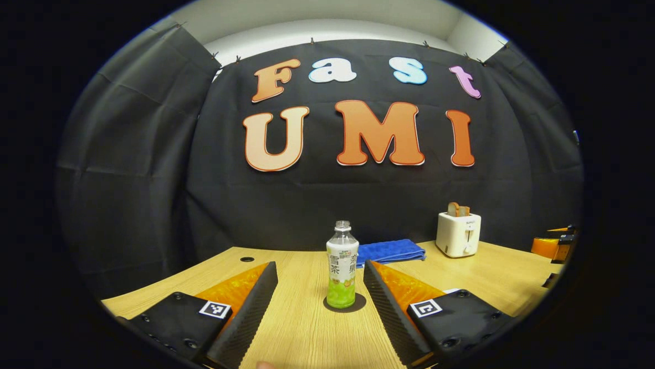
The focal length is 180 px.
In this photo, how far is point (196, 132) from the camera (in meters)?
0.770

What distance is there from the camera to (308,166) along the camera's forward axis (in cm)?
68.9

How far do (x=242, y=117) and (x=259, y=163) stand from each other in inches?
12.12

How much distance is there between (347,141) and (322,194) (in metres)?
0.258

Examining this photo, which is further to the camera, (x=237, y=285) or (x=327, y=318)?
(x=327, y=318)

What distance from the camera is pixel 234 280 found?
92 millimetres

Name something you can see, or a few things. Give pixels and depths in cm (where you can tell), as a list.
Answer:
- clear water bottle (342, 266)
- folded blue towel (391, 251): 56.4 cm
- white toaster (458, 234): 45.8 cm
- dark round coaster (359, 302): 29.5 cm

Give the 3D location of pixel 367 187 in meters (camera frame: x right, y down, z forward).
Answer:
(0.157, 0.012, 0.680)

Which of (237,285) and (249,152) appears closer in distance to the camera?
(237,285)

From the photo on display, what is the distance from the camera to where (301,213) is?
695mm

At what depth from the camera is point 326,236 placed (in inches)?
27.31

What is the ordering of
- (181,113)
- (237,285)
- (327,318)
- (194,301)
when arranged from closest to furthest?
(194,301)
(237,285)
(327,318)
(181,113)

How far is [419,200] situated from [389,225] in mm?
177

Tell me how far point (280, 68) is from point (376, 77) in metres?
0.534

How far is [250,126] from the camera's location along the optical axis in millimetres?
726

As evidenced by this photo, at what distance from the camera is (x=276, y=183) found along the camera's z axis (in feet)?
2.293

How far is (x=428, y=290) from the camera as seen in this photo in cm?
7.7

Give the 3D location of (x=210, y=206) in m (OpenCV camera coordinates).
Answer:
(-0.575, 0.122, 0.734)
